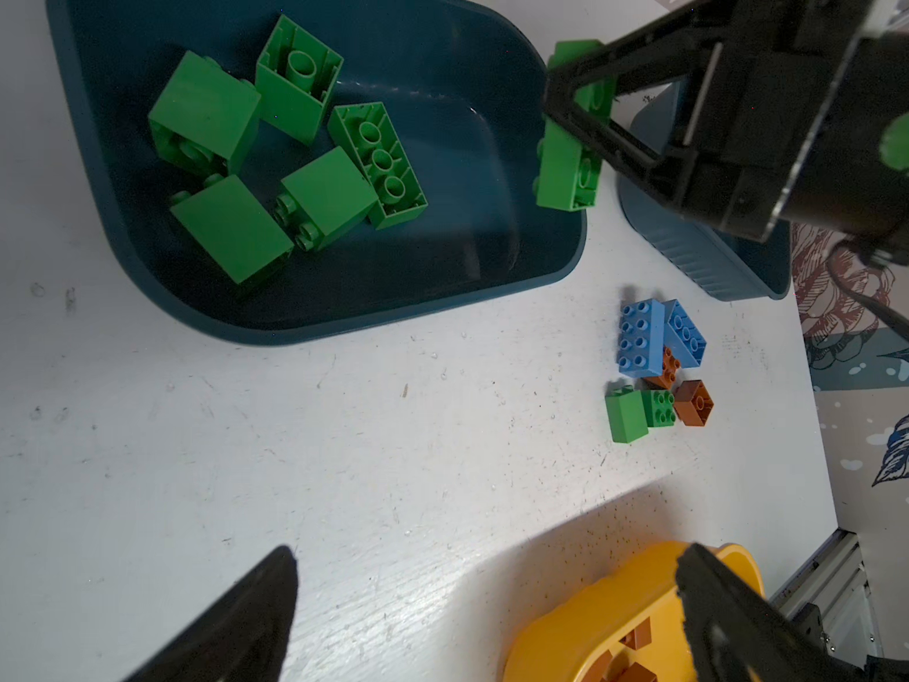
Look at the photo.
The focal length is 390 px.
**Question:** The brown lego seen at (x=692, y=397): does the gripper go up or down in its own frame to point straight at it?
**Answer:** down

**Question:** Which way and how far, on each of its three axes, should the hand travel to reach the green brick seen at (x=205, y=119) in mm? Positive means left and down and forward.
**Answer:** (+124, -91, +137)

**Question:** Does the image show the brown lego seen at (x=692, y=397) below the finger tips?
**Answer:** no

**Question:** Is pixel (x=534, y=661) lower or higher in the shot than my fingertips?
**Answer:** lower

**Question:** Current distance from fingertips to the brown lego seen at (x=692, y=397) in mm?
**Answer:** 364

